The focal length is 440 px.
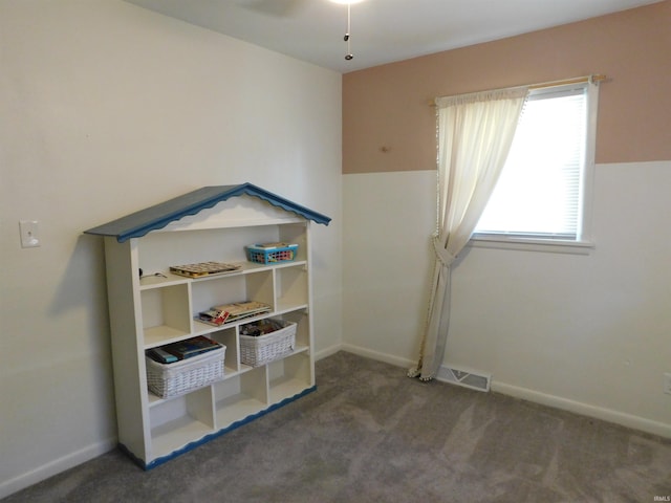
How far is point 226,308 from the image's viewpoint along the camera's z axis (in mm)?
2520

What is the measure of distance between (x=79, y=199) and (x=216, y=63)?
112 centimetres

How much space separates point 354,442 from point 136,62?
2.27 m

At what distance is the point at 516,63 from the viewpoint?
2.62 metres

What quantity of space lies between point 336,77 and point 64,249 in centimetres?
229

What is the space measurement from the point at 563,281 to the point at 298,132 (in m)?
1.99

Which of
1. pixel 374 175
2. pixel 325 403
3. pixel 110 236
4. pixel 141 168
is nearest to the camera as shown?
pixel 110 236

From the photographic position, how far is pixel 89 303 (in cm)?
213

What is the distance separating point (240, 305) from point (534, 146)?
2.01 metres

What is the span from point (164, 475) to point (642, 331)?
8.47ft

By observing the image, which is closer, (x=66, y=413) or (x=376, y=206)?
(x=66, y=413)

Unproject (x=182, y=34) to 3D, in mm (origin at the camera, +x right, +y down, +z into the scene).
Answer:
(-834, -1189, 2379)

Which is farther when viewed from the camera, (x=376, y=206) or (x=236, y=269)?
(x=376, y=206)

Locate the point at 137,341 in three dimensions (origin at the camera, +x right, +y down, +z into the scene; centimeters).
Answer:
(-91, 41, 200)

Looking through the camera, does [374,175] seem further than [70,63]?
Yes

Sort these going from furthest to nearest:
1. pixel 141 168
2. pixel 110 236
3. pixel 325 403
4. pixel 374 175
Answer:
pixel 374 175 → pixel 325 403 → pixel 141 168 → pixel 110 236

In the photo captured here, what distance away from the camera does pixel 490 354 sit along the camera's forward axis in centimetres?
291

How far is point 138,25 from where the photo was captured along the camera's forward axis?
7.20ft

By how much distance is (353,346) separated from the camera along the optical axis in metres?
3.62

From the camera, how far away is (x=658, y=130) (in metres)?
2.24

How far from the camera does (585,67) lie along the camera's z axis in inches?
94.6

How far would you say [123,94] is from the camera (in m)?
2.17

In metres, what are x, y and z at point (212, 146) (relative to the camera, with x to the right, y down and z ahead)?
(-0.73, -0.62, 2.58)
